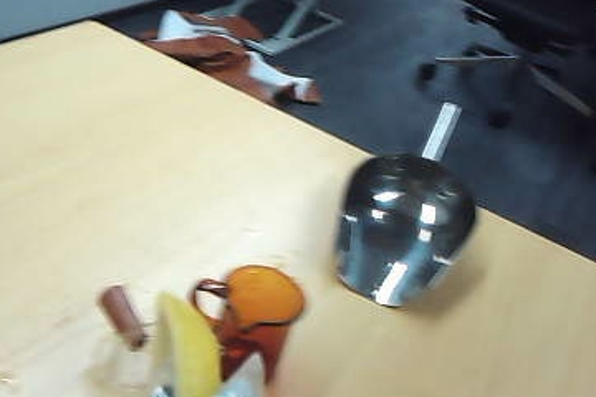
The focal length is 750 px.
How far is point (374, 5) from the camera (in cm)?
384.0
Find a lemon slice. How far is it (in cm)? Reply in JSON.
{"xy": [187, 369], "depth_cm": 9.7}
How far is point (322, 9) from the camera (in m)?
3.594
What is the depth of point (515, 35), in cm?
285.0
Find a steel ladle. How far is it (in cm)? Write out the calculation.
Position in the image: (404, 224)
Opposite edges: (374, 157), (451, 263)
Size in pixels = sqrt((451 - 374)^2 + (263 - 157)^2) = 131 px
Physical size: about 12.6 cm
Distance from the camera = focal length * physical size / size in pixels = 750 * 12.6 / 131 = 72.1 cm
